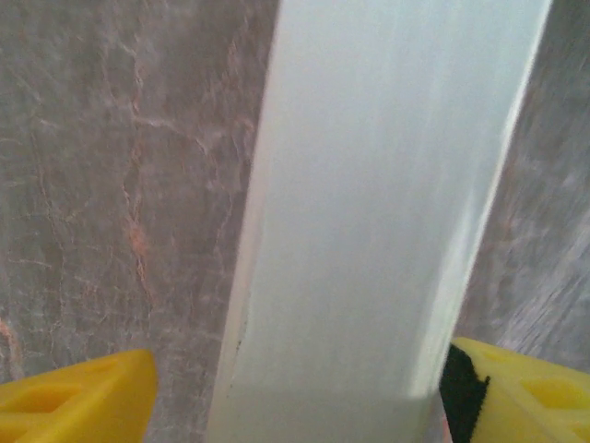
**Question:** Looking at this photo, is the spot at (312, 125) or the spot at (51, 72) farther from where the picture was taken?
**Answer:** The spot at (51, 72).

**Question:** So how far is the spot at (380, 409) from the spot at (122, 222)?
**Answer:** 6.4 in.

**Question:** depth check: the spot at (380, 409) vs the spot at (122, 222), which is farther
**Answer:** The spot at (122, 222).

**Question:** For the log: distance between the spot at (312, 125) and the spot at (425, 211)?
**Answer:** 1.1 in.

